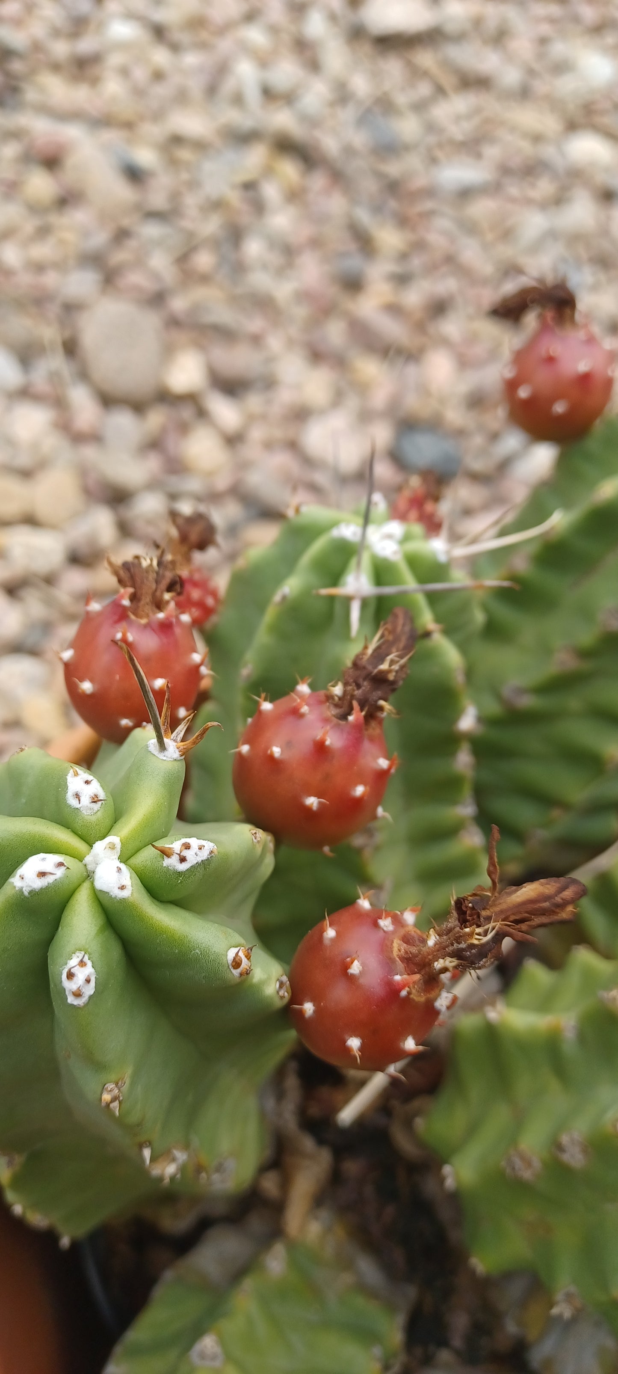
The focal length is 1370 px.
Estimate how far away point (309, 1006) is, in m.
0.171
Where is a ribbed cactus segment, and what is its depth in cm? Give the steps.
Location: (320, 650)
Edge pixels: (291, 518), (431, 914)
Size in the image = √((431 - 291)² + (914 - 518)²) = 420 px
Real size ≈ 6.5 cm
Depth = focal length × real size / size in the image = 1370 × 6.5 / 420 = 21.2 cm
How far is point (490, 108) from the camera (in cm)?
44.4
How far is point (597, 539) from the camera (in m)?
0.225
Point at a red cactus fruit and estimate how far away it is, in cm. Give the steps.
Location: (405, 966)
Edge pixels: (295, 1027), (576, 878)
Size in the image = √((576 - 295)² + (1027 - 878)²) = 318 px
Real size ≈ 3.9 cm
Depth = focal length × real size / size in the image = 1370 × 3.9 / 318 = 16.8 cm
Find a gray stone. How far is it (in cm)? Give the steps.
Location: (122, 349)
Edge pixels: (109, 295), (136, 404)
Size in the image = √((136 - 109)² + (404 - 295)²) = 112 px
Real size ≈ 2.9 cm
Depth = focal length × real size / size in the image = 1370 × 2.9 / 112 = 35.5 cm
